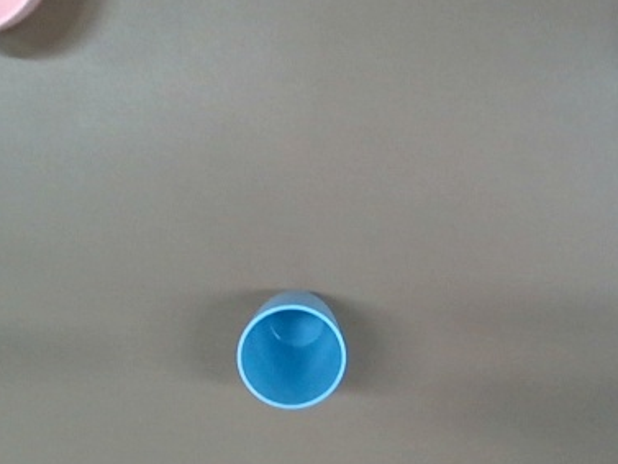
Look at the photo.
Operator: Work out how far the spot at (222,174) is from the camera's viewpoint. Give it in centimeters. Use a full sentence.
Robot: Seen from the camera, the spot at (222,174) lies at a depth of 54.6 centimetres.
Operator: Find the depth of the spot at (258,359). Give it in centimeters. Use a full sentence.
Robot: The camera is separated from the spot at (258,359) by 50.0 centimetres.
Operator: Please tell me the depth of the mid blue cup at (292,351) as seen from the camera. Give it in centimeters. Use a full sentence.
Robot: The distance between the lens and the mid blue cup at (292,351) is 54.7 centimetres.
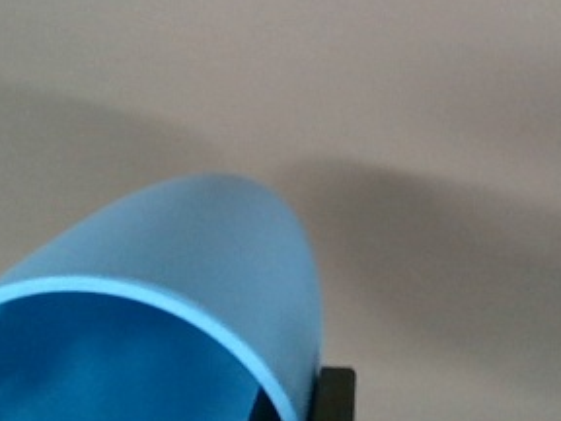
Operator: Work out how far the spot at (261,102) is from the camera's viewpoint. Give it in centimeters. Use a full sentence.
Robot: Seen from the camera, the spot at (261,102) lies at a depth of 30.2 centimetres.
Operator: Find the depth of the cup at (106,379). Give it in centimeters. Use a full sentence.
Robot: The camera is separated from the cup at (106,379) by 21.2 centimetres.
Operator: Please tell me the depth of the spot at (425,6) as seen from the camera. Give it in centimeters. Use a full sentence.
Robot: The distance between the lens and the spot at (425,6) is 27.4 centimetres.
